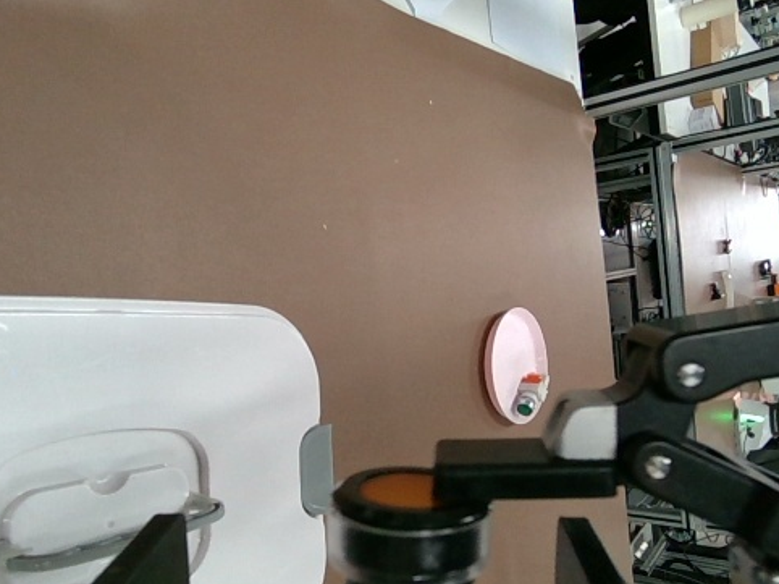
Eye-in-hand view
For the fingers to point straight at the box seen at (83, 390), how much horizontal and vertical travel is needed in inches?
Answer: left 6.3, up 0.3
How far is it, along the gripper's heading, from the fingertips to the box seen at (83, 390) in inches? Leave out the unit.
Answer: 6.3
